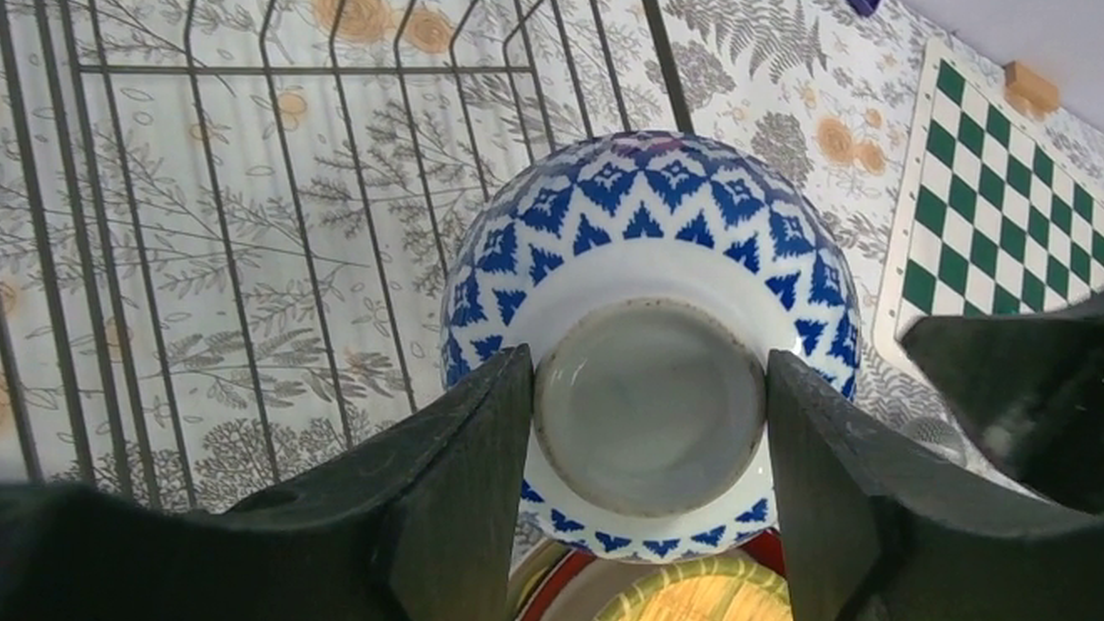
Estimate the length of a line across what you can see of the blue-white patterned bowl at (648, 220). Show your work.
Actual span ≈ 9.8 cm
Opposite edges: (547, 158), (768, 525)
Apparent span = √((768 − 547)² + (525 − 158)²) = 428 px
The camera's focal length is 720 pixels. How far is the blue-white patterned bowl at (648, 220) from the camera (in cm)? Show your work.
Depth = focal length × actual span / apparent span = 720 × 9.8 / 428 = 16.5 cm
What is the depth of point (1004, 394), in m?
0.25
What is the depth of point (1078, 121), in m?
0.80
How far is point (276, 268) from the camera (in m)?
0.33
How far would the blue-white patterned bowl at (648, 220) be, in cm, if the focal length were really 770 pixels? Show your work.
Depth = focal length × actual span / apparent span = 770 × 9.8 / 428 = 17.6 cm
